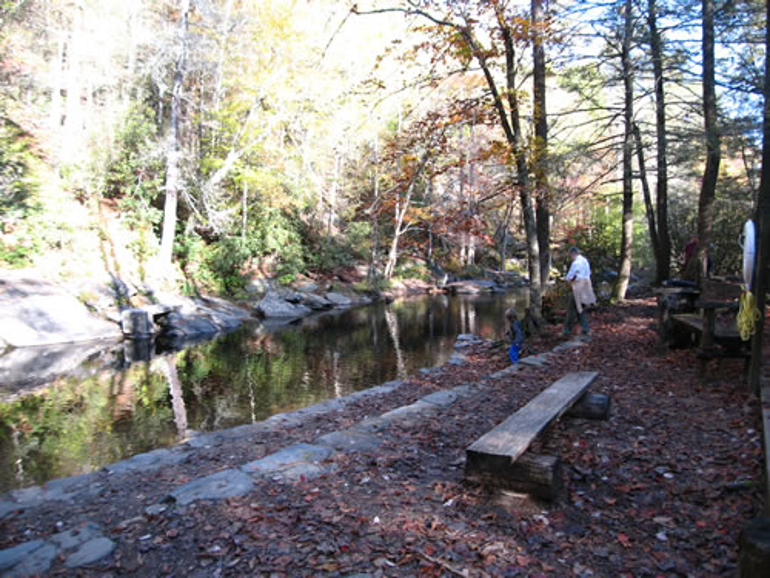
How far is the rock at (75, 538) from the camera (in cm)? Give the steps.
Edge pixels: (55, 544), (99, 527)
True size ≈ 29.6 cm
Apparent size = sqrt((99 - 55)^2 + (544 - 527)^2) = 47 px
Focal length ≈ 500 px
Depth = focal length * true size / apparent size = 500 * 29.6 / 47 = 314.9 cm
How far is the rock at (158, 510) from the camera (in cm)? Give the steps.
Edge pixels: (145, 510), (168, 510)
True size ≈ 15.3 cm
Apparent size = 168 - 145 = 23 px
Depth = focal length * true size / apparent size = 500 * 15.3 / 23 = 332.6 cm
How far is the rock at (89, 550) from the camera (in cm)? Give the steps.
Edge pixels: (65, 565), (113, 541)
True size ≈ 31.2 cm
Apparent size = sqrt((113 - 65)^2 + (565 - 541)^2) = 54 px
Depth = focal length * true size / apparent size = 500 * 31.2 / 54 = 288.9 cm
